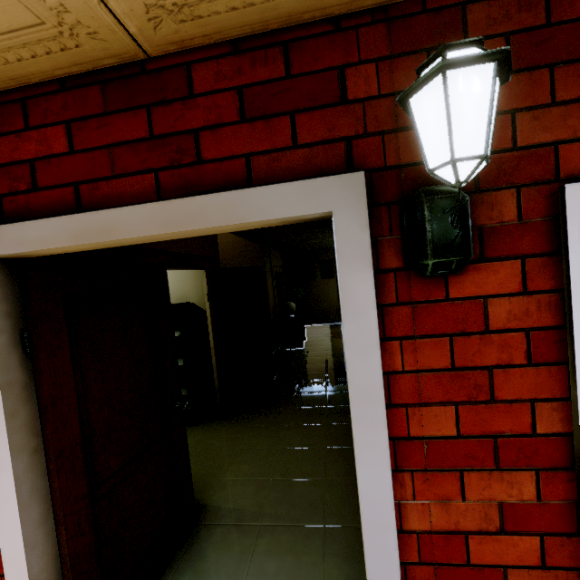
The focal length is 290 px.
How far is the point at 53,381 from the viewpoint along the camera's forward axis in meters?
1.44

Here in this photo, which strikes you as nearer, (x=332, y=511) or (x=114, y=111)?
(x=114, y=111)

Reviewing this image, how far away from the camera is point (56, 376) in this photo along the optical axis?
57.2 inches

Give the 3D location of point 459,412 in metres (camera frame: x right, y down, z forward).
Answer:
(0.62, 0.45, 1.06)

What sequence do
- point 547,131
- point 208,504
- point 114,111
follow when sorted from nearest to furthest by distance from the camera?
1. point 547,131
2. point 114,111
3. point 208,504

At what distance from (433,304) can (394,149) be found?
22.6 inches

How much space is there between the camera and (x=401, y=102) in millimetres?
845

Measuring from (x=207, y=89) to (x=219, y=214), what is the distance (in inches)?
19.2

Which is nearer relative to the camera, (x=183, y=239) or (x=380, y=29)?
(x=380, y=29)

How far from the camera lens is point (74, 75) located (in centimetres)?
118

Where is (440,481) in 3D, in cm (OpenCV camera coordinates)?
(56, 72, 108)

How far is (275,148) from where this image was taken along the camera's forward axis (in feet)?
3.59

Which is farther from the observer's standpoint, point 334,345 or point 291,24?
point 334,345

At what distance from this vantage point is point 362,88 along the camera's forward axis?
3.41 ft

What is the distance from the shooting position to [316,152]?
1.07 m

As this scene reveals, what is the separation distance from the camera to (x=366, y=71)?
40.8 inches

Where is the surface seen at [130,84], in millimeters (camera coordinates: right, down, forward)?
(-633, -817, 1154)

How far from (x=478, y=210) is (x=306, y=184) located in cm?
61

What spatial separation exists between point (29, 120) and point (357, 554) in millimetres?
3019

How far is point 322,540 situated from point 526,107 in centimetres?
270

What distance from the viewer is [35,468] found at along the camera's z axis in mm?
1387

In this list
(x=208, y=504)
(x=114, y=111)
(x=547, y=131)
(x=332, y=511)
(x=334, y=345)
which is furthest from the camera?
(x=334, y=345)

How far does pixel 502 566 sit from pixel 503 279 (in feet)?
3.48
